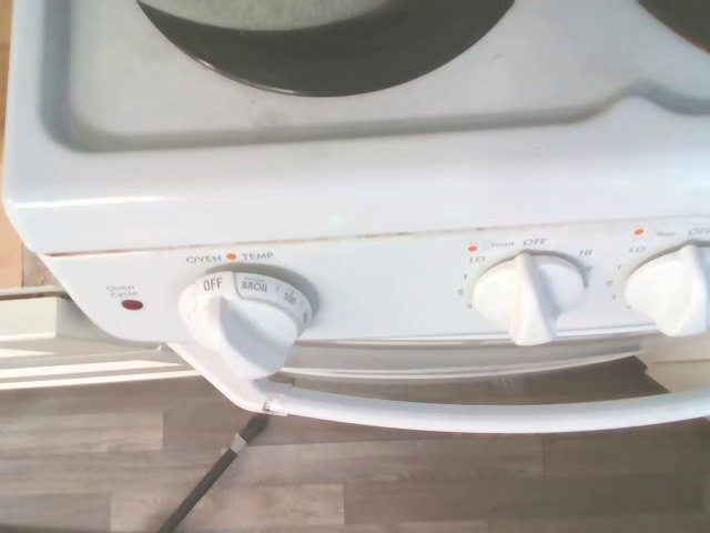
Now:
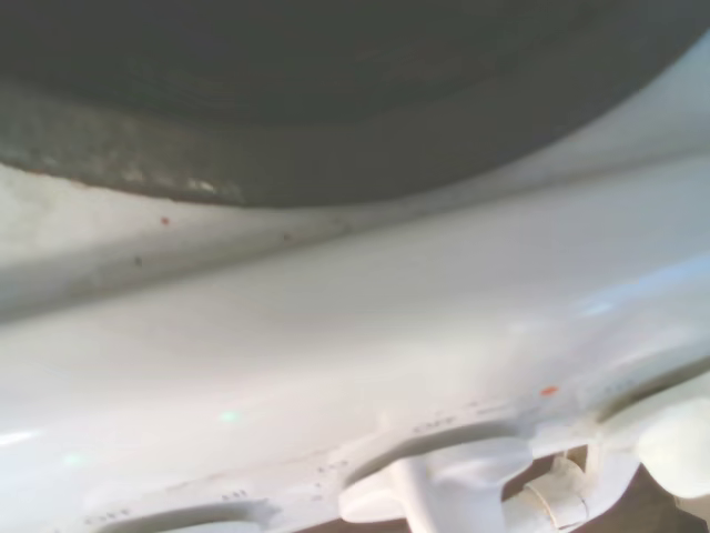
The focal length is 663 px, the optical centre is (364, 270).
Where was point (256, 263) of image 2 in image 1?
out of view
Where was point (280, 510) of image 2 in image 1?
out of view
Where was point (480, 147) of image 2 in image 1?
out of view
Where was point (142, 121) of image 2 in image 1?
out of view
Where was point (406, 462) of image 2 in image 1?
out of view
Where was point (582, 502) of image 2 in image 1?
out of view
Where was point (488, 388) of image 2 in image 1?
out of view
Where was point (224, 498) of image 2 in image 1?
out of view
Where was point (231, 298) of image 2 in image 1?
out of view
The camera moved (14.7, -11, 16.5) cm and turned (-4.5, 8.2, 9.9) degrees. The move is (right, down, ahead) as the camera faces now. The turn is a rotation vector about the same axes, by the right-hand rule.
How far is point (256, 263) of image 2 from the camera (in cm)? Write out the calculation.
In image 1: out of view, so can't triangulate
Depth ≈ 10.9 cm
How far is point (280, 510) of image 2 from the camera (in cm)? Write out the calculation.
In image 1: out of view, so can't triangulate
Depth ≈ 16.9 cm
